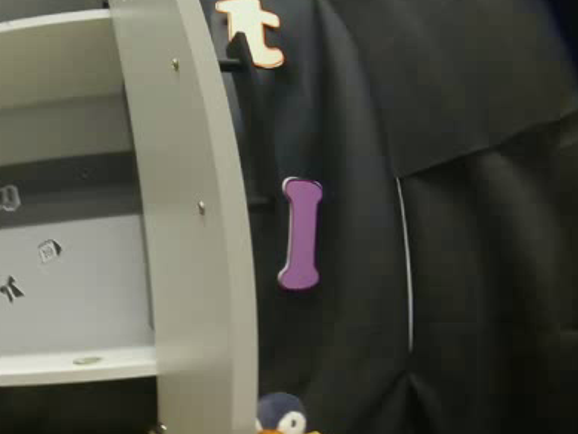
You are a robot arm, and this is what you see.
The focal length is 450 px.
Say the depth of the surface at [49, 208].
685 millimetres

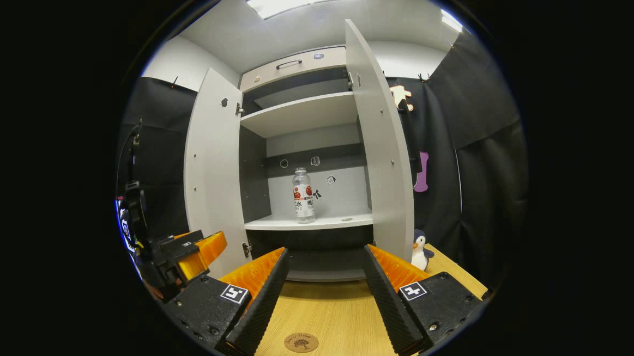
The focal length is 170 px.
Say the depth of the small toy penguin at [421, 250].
441 millimetres

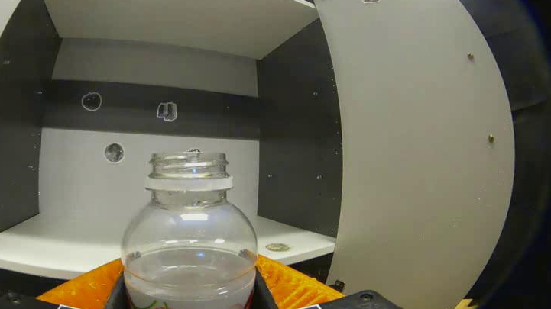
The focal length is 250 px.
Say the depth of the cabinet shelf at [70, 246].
210 millimetres

